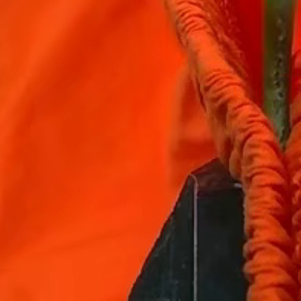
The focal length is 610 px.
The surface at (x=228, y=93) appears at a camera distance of 7.3 cm.
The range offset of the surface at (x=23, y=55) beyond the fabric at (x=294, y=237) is 12.8 cm.
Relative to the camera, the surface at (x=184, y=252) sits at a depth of 6.5 cm.
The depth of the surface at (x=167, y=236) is 6.7 cm.
